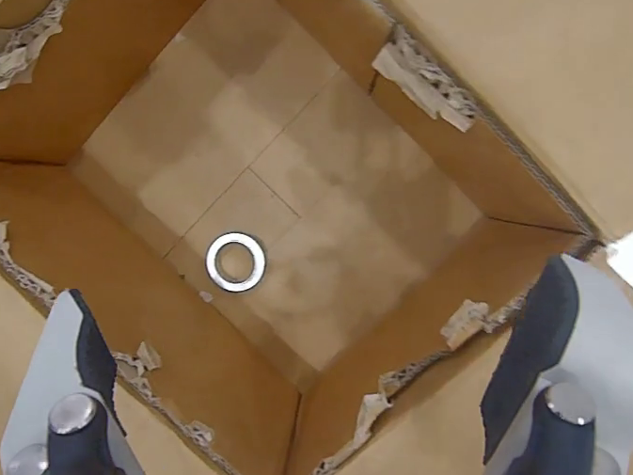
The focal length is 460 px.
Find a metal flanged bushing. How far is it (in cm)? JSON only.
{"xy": [249, 242], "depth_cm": 39.0}
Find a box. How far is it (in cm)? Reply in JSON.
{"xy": [429, 27], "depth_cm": 20.9}
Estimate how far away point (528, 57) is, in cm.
20.6
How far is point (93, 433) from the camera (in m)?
0.079
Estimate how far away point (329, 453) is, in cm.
26.8
